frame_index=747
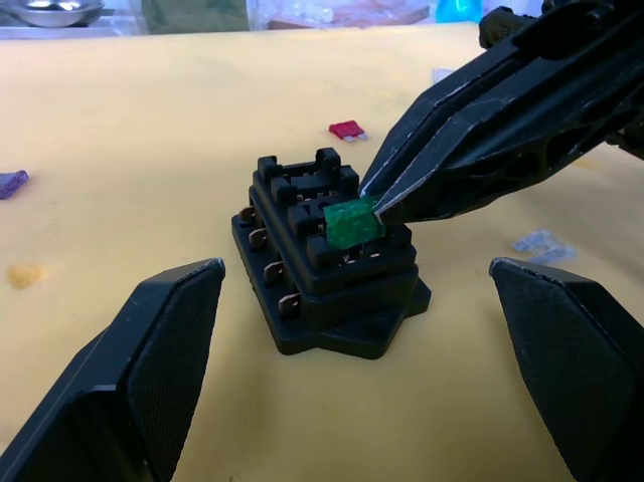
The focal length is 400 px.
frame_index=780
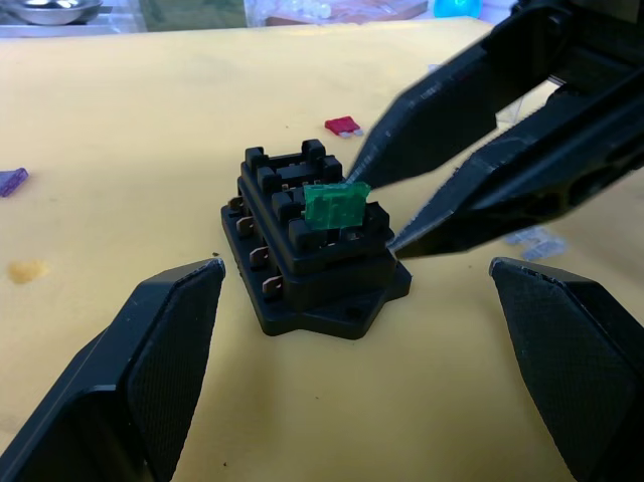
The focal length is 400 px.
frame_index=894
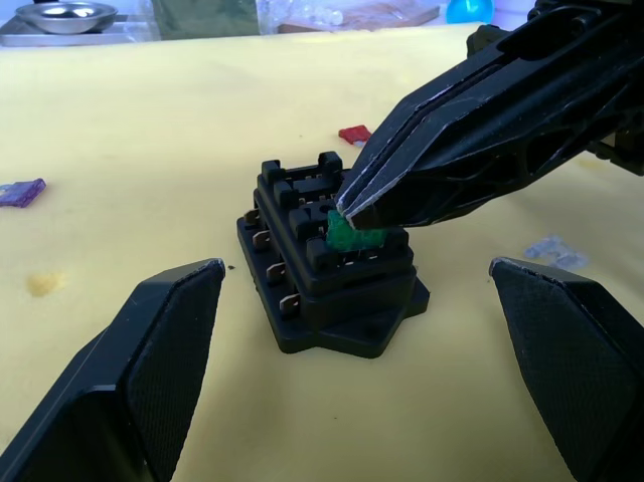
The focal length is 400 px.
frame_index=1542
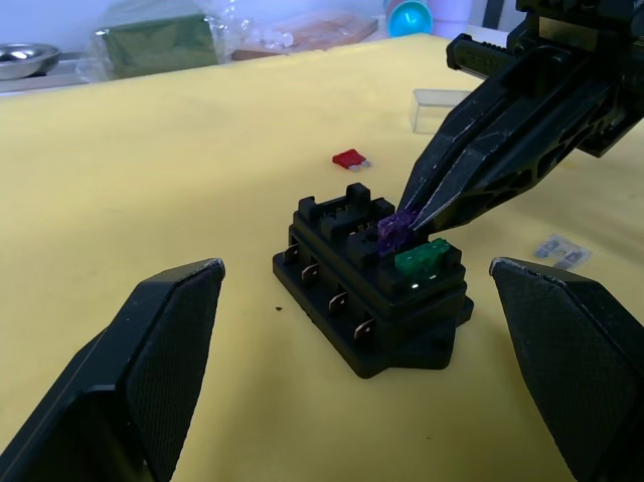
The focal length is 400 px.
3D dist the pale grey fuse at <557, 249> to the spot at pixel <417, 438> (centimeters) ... 11.8
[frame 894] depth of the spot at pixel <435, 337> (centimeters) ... 12.7
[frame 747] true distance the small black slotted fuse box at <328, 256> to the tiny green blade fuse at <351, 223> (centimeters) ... 1.1
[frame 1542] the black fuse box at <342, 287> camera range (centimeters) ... 13.3
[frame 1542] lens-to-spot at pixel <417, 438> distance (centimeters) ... 11.2
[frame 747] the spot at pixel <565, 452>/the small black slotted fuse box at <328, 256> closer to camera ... spot at pixel <565, 452>
